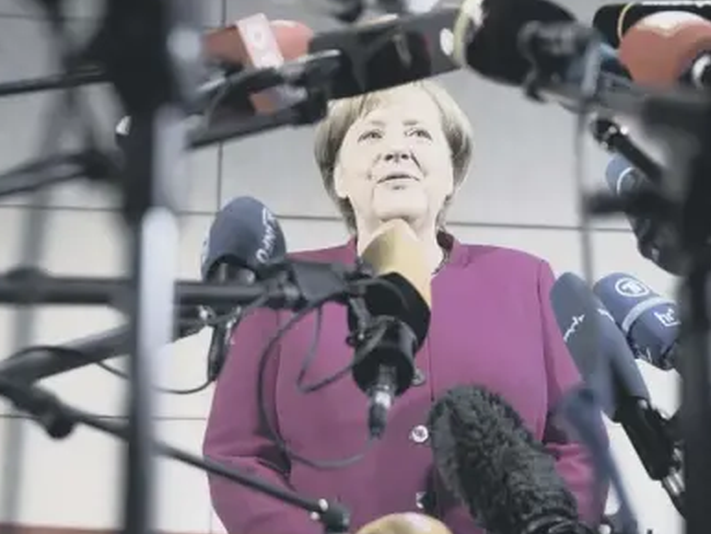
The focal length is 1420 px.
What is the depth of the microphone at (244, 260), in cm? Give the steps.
Edges: (283, 233), (207, 372)
Physical size across the view ~ 12.4 cm
Size in pixels = sqrt((283 - 207)**2 + (372 - 233)**2) = 158 px
Depth = focal length * physical size / size in pixels = 1420 * 12.4 / 158 = 111.4 cm
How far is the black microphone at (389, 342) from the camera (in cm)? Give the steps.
Edges: (381, 227), (381, 435)
Physical size across the view ~ 14.5 cm
Size in pixels = 435 - 227 = 208 px
Depth = focal length * physical size / size in pixels = 1420 * 14.5 / 208 = 99.0 cm
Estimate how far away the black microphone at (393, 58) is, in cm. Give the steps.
Edges: (309, 50), (456, 17)
Physical size across the view ~ 8.5 cm
Size in pixels = sqrt((456 - 309)**2 + (50 - 17)**2) = 151 px
Depth = focal length * physical size / size in pixels = 1420 * 8.5 / 151 = 79.9 cm
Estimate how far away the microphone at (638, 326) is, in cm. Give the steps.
Edges: (612, 273), (673, 368)
Physical size across the view ~ 10.5 cm
Size in pixels = sqrt((673 - 612)**2 + (368 - 273)**2) = 113 px
Depth = focal length * physical size / size in pixels = 1420 * 10.5 / 113 = 131.9 cm
